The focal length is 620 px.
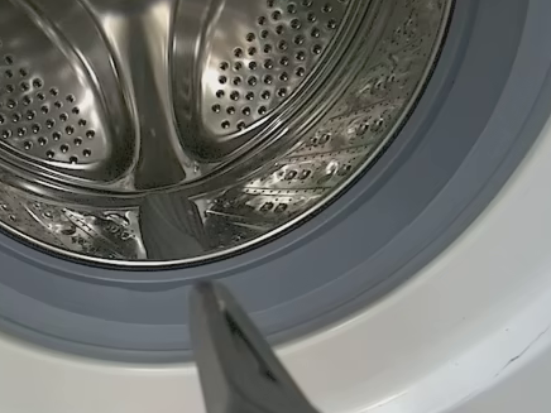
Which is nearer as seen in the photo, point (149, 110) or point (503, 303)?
point (503, 303)

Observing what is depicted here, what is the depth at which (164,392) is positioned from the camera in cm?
33.1

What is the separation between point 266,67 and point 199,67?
0.05m

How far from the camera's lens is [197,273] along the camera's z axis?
34.7 centimetres

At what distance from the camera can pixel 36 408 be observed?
0.31 m

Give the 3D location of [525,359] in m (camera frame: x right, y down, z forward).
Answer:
(0.117, 0.075, 0.352)

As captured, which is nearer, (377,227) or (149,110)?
(377,227)

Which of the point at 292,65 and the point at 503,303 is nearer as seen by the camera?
the point at 503,303

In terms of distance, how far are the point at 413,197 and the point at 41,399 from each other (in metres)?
0.21

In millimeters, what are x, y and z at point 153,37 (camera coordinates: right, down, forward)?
(-99, -140, 509)

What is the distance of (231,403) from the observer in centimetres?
8.2

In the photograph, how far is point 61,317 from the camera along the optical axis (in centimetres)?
28.7

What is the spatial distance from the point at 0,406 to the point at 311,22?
1.193ft

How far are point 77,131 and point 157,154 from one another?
0.249ft

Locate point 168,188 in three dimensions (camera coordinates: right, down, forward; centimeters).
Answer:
(-9.6, -1.5, 56.8)

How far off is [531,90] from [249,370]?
0.24 metres

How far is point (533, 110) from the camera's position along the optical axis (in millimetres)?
292

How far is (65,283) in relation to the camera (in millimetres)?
309

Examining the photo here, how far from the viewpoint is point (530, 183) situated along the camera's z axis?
1.039 ft

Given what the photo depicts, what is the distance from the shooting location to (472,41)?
30.4 centimetres

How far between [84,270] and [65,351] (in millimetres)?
50
